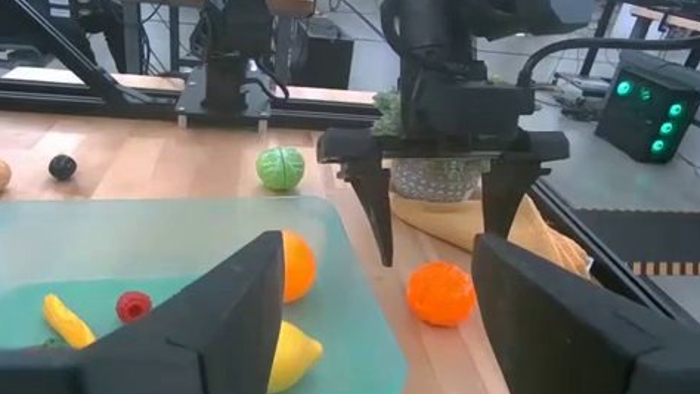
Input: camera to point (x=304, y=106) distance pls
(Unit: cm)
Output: It's about 70.2 cm away.
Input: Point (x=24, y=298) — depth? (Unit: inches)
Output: The depth is 13.1 in.
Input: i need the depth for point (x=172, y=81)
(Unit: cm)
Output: Somewhere near 71.7 cm.
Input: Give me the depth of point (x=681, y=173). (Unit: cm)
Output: Depth: 306.1 cm.
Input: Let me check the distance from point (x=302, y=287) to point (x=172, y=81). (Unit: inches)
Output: I'd say 19.6 in.
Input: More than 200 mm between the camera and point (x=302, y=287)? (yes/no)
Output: yes
